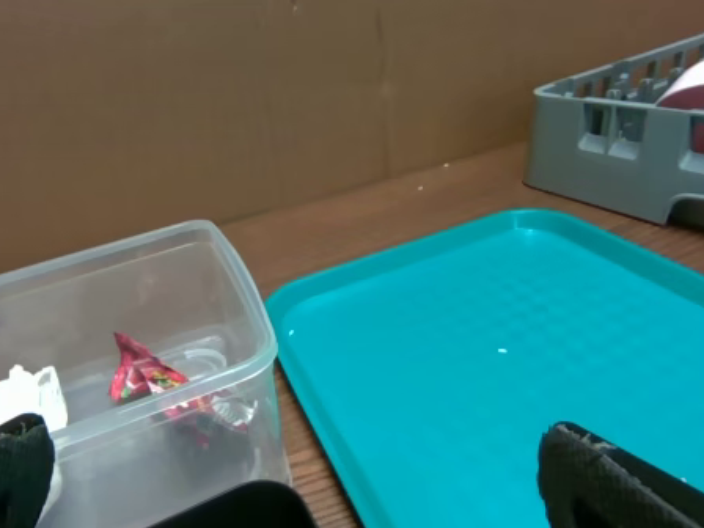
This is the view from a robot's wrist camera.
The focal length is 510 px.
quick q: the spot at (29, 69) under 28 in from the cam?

Yes.

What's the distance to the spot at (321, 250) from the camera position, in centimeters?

53 cm.

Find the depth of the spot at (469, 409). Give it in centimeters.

32 cm.

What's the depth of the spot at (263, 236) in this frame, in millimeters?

573 mm.

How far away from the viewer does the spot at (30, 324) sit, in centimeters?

34 cm.

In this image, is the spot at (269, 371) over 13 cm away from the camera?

Yes.

